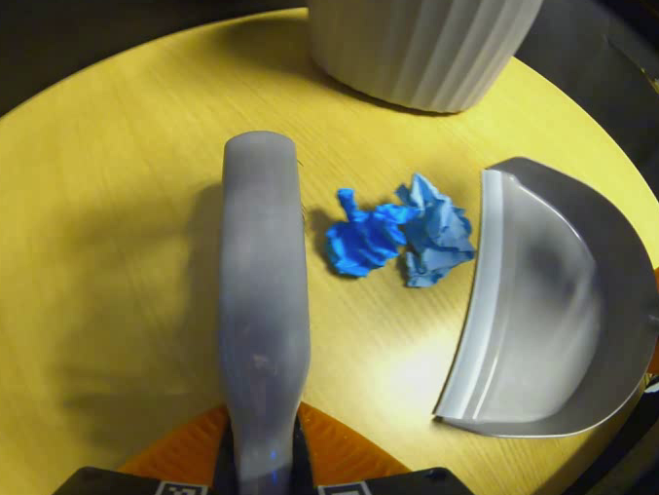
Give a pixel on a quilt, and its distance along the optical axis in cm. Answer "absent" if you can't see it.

absent

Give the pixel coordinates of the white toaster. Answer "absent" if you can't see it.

absent

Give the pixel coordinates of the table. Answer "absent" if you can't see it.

column 52, row 280

